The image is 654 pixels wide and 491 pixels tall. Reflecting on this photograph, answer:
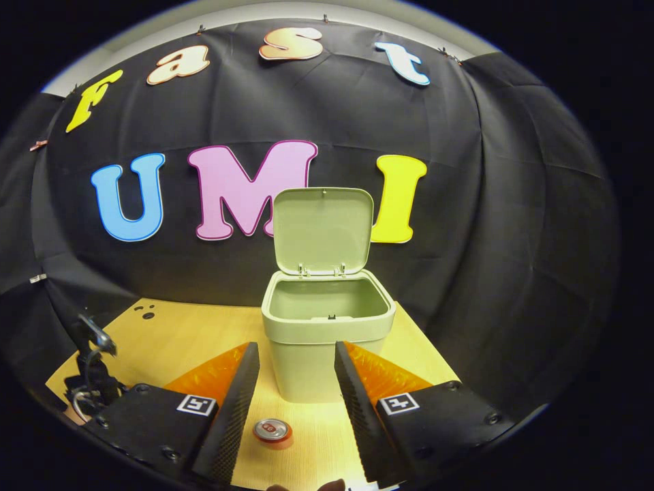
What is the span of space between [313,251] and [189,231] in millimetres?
391

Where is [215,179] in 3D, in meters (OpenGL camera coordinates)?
(-0.283, 0.199, -0.494)

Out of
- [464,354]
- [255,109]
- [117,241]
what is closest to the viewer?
[255,109]

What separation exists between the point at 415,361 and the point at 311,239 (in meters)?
0.441

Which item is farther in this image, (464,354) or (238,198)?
(464,354)

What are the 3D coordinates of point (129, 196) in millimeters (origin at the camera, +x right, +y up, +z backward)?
(-585, 183, -440)

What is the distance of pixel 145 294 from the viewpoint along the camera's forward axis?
2.062ft

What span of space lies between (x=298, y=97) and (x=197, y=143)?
299mm

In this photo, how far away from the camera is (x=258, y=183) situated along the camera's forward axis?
0.521 metres

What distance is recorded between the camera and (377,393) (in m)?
0.078

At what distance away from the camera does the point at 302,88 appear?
0.435m

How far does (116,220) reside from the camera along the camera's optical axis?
44.8 cm

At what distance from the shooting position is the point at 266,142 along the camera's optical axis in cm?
48.3

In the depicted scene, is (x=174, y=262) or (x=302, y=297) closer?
(x=302, y=297)

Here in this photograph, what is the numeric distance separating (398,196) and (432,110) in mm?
364

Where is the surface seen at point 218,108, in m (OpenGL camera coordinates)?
(-0.267, 0.420, -0.417)

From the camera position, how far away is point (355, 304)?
0.475 metres

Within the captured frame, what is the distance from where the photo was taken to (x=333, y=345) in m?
0.270

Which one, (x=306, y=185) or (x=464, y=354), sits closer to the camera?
(x=306, y=185)

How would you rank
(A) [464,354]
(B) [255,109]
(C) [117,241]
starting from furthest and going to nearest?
(A) [464,354] → (C) [117,241] → (B) [255,109]

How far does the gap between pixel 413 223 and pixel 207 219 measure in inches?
23.74

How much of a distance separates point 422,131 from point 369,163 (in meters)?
0.220

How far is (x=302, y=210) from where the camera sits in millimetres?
398
